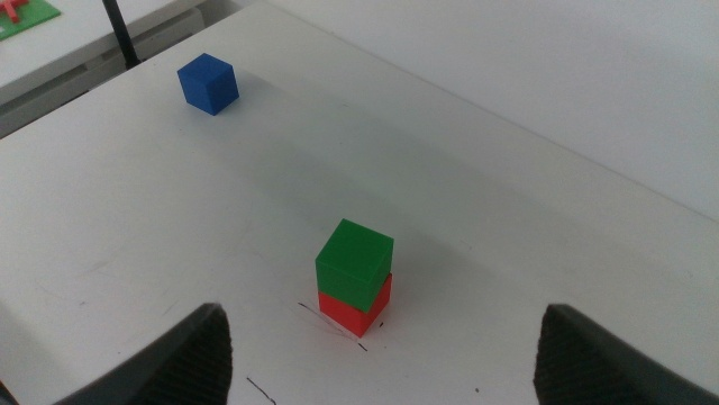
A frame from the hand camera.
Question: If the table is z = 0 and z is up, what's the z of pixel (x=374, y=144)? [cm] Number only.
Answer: 0.0

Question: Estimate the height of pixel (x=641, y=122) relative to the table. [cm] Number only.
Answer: 7.5

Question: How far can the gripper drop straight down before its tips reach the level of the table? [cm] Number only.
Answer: 33.5

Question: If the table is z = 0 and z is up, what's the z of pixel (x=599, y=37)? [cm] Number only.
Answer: 14.8

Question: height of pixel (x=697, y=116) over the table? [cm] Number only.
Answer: 10.9

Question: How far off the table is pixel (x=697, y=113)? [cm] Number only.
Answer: 11.2

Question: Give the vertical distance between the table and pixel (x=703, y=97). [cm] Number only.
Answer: 13.1

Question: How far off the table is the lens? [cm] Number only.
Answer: 44.7

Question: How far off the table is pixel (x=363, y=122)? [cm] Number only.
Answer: 0.0

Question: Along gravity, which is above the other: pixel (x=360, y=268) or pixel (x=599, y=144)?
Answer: pixel (x=360, y=268)

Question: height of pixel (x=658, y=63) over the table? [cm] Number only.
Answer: 14.6

